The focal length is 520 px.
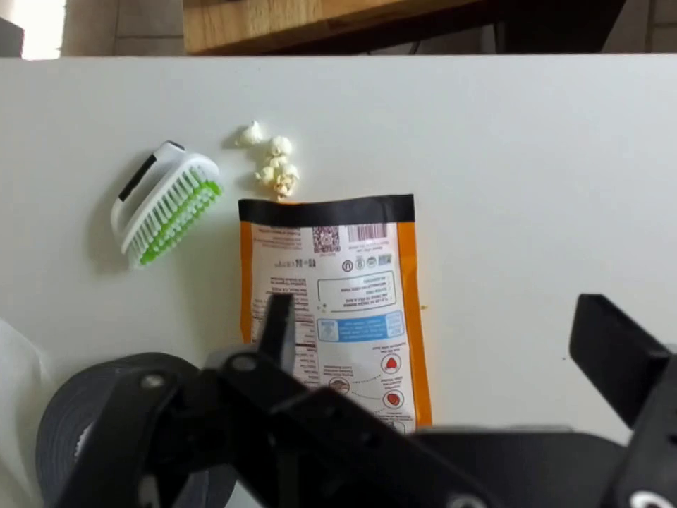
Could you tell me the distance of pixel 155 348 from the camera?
0.435 meters

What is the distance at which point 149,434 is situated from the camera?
92mm

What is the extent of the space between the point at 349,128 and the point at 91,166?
237 millimetres

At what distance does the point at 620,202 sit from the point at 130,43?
1.368 meters

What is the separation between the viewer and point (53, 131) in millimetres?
468

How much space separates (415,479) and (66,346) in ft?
1.537

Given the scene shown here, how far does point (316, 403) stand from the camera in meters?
0.094

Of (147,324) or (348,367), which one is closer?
(348,367)

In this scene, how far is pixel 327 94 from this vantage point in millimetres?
392

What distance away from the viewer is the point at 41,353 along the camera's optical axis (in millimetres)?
470

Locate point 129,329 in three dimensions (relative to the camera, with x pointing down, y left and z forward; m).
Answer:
(0.065, 0.180, 0.443)

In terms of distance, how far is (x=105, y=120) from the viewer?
45.1 cm

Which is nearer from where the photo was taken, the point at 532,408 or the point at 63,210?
the point at 532,408

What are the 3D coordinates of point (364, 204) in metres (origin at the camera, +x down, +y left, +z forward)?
(-0.032, -0.017, 0.341)

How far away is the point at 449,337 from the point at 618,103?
0.619 feet

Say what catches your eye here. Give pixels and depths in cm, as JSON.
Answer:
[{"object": "green-and-white brush", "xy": [168, 204], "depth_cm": 39.3}]

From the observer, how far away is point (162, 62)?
435 mm

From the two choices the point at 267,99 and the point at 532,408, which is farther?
the point at 267,99
